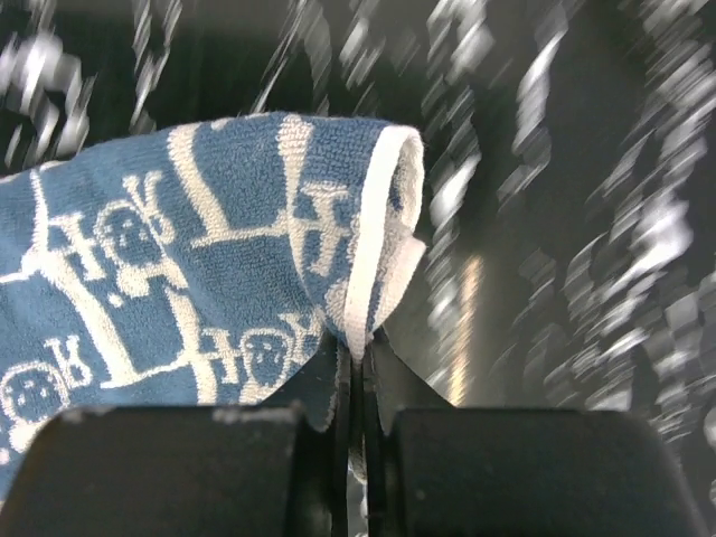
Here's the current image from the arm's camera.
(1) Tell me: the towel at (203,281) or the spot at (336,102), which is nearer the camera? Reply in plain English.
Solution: The towel at (203,281) and the spot at (336,102) differ in depth, and the closer of them is the towel at (203,281).
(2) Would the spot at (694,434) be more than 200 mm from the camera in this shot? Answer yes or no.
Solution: yes
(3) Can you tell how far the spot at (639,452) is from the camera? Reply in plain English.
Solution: Measured from the camera, the spot at (639,452) is 32 mm away.
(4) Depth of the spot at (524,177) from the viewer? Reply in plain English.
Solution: The spot at (524,177) is at a depth of 222 mm.
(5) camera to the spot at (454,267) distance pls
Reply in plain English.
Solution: The spot at (454,267) is at a depth of 225 mm.
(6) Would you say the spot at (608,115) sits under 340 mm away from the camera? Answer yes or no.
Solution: yes
